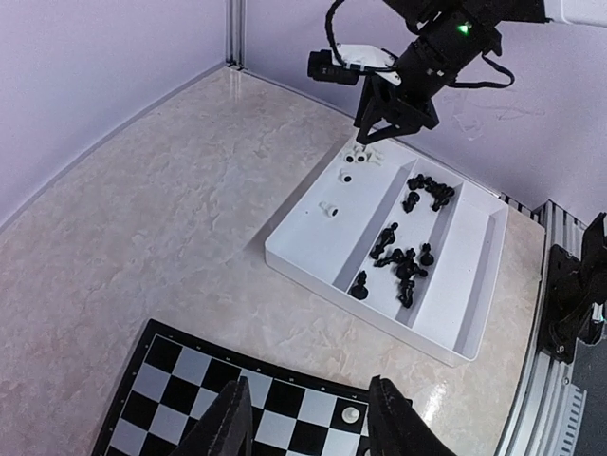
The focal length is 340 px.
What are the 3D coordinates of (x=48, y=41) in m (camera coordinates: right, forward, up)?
(-0.357, 0.318, 0.261)

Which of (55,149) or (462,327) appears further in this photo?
(55,149)

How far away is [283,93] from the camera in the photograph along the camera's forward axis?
1.972 feet

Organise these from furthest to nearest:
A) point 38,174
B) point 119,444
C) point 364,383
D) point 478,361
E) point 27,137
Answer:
1. point 38,174
2. point 27,137
3. point 478,361
4. point 364,383
5. point 119,444

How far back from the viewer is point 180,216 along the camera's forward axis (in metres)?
0.41

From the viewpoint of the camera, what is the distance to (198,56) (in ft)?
2.01

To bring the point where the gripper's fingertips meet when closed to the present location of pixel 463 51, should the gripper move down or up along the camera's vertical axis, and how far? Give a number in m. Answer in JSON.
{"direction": "up", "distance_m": 0.221}

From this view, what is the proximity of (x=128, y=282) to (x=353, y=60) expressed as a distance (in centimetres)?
34.8

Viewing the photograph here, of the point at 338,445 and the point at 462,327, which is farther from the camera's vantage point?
the point at 462,327

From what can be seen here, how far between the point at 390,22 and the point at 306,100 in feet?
0.69

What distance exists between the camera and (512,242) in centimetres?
45.4

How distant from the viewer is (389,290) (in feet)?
1.26

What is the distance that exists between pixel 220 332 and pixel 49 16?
0.47 meters

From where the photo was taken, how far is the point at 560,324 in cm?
35.6

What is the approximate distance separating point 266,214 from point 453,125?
1.263 ft

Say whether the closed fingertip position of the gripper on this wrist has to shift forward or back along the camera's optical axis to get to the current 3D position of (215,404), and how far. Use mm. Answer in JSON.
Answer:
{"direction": "back", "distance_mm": 17}

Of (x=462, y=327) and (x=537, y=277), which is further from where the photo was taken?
(x=537, y=277)

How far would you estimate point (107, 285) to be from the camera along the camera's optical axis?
346mm

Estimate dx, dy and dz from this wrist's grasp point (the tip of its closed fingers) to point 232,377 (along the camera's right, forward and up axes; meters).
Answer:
(-0.071, 0.202, -0.092)

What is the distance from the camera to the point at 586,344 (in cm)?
35.7

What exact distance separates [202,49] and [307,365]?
624 millimetres

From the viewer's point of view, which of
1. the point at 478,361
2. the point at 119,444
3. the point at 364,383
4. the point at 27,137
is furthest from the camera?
the point at 27,137

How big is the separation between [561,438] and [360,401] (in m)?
0.29

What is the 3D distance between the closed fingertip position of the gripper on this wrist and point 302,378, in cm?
23.0

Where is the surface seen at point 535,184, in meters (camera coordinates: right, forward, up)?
(0.434, 0.526, 0.083)

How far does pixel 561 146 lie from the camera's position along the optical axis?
44.9cm

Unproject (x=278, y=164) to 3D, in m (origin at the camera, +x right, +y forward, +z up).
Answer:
(-0.039, 0.487, 0.094)
